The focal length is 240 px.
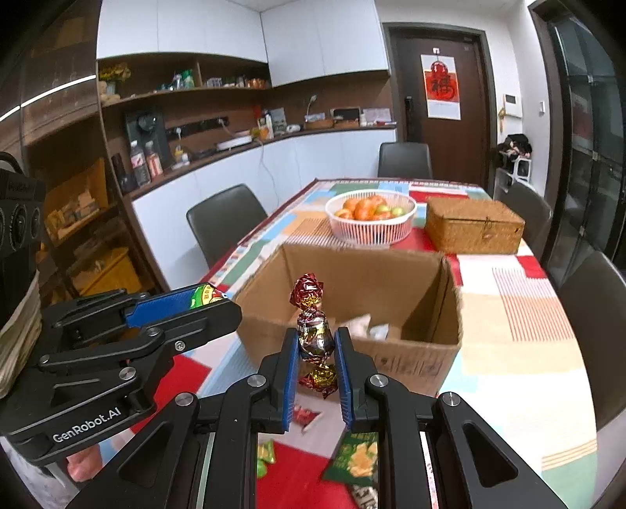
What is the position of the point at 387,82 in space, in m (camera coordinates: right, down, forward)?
(0.622, -1.632, 1.561)

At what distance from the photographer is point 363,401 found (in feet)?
0.23

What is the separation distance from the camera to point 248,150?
1398mm

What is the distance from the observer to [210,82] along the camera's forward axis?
1.27 meters

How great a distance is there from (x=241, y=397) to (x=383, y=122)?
2.21m

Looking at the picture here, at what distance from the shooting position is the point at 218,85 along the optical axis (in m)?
1.35

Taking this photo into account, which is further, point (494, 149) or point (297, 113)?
point (297, 113)

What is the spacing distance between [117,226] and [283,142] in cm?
150.1

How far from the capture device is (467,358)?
0.29 m

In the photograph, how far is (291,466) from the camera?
0.21 meters

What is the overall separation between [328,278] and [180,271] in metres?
0.98

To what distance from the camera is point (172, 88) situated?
0.99 metres

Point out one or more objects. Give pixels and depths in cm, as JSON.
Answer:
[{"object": "wicker case", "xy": [474, 226], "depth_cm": 46.3}, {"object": "fruit basket", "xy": [371, 221], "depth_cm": 57.1}]

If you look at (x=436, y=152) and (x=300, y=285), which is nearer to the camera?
(x=300, y=285)

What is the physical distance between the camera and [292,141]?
1.89 m

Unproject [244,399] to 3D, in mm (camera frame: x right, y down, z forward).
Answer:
(-23, 41, 67)

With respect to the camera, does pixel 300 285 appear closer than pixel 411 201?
Yes

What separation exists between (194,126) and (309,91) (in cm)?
113.7
